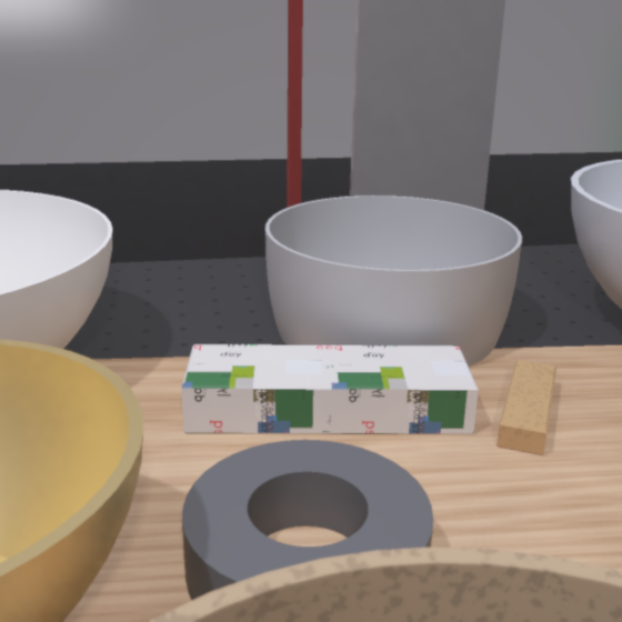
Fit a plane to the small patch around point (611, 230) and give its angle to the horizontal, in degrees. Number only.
82
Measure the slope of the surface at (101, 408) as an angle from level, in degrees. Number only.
75
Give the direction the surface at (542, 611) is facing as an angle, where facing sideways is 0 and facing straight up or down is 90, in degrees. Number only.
0
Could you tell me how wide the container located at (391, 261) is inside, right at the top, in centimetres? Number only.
11
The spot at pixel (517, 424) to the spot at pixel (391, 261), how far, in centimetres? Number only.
16
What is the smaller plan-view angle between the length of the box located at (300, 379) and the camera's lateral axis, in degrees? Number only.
1
